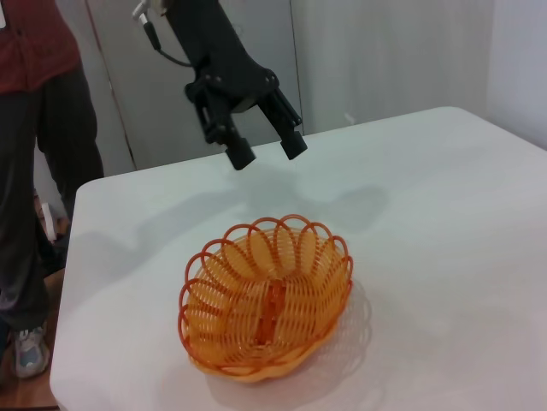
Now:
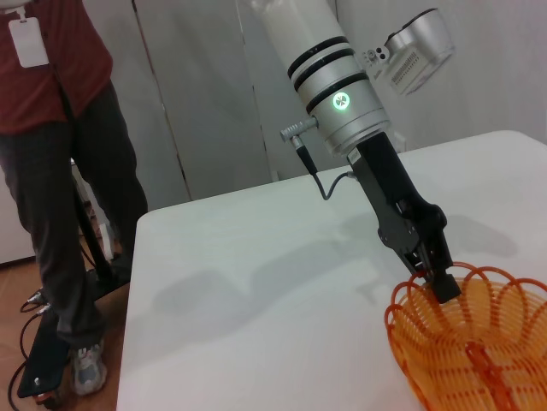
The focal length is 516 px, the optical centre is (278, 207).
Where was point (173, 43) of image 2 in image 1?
[121, 15]
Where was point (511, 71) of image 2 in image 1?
[454, 51]
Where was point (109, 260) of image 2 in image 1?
[52, 241]
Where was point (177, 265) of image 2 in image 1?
[117, 232]
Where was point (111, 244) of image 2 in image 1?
[54, 225]
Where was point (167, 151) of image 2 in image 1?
[114, 128]
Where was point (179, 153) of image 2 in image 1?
[127, 131]
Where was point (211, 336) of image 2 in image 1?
[150, 301]
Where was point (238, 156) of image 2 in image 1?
[188, 135]
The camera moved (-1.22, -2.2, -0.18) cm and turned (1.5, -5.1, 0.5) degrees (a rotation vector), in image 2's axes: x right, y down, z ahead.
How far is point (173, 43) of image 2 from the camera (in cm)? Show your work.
In image 1: (121, 15)
Lens distortion: small
Corrected for the turn = (121, 15) rotated by (-1.5, 5.1, -0.5) degrees = (170, 36)
Disparity in y = 36 - 43 = -7 px, too small to triangulate
Estimated depth: about 187.6 cm
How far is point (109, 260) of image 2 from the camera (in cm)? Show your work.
In image 1: (52, 241)
Lens distortion: small
Corrected for the turn = (52, 241) rotated by (-1.5, 5.1, -0.5) degrees = (105, 255)
Disparity in y = 255 - 260 = -5 px, too small to triangulate
Estimated depth: about 222.4 cm
